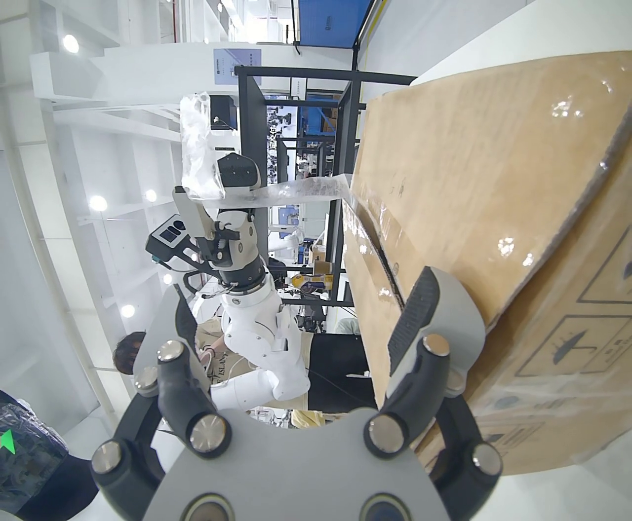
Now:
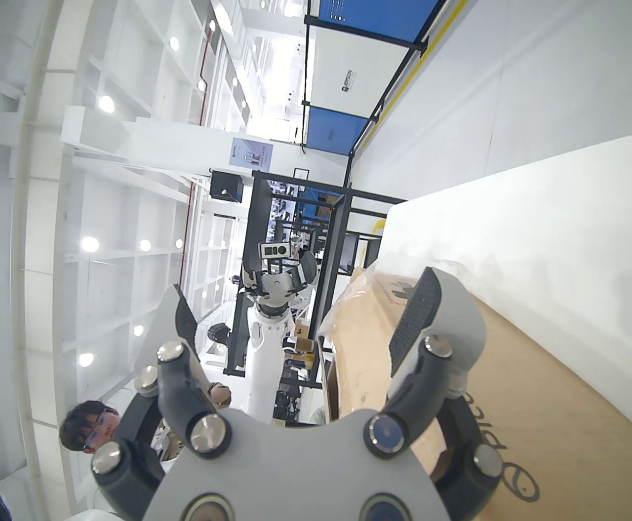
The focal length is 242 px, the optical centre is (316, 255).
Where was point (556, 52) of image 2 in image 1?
out of view
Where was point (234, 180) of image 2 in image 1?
[225, 103]
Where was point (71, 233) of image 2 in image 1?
[76, 194]
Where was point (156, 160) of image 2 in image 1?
[137, 96]
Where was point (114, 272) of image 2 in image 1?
[131, 223]
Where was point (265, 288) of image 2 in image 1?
moved
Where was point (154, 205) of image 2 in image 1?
[149, 150]
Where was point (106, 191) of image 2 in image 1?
[97, 142]
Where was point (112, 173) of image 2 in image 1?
[97, 121]
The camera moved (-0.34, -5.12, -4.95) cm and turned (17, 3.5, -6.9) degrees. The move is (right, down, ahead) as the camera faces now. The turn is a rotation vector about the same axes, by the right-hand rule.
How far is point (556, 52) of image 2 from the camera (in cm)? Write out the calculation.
Same point in image 1: out of view, so can't triangulate
Depth ≈ 86.3 cm
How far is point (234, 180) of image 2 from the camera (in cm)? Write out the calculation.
Same point in image 1: (225, 103)
Lens distortion: too large to triangulate
Depth ≈ 318.8 cm
